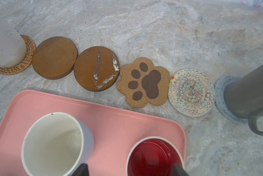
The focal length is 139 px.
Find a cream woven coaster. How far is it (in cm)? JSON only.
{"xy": [190, 91], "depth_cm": 32.2}
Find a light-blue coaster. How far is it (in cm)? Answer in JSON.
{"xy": [222, 88], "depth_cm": 32.4}
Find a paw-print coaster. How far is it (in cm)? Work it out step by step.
Pixel: (143, 83)
Endpoints: (119, 80), (168, 86)
Size in pixels = √((168 − 119)² + (86 − 80)²) = 49 px
Physical size ≈ 11.9 cm
Depth = focal length × physical size / size in pixels = 139 × 11.9 / 49 = 33.8 cm
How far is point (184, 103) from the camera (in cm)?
31.4
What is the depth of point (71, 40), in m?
0.375
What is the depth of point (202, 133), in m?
0.298
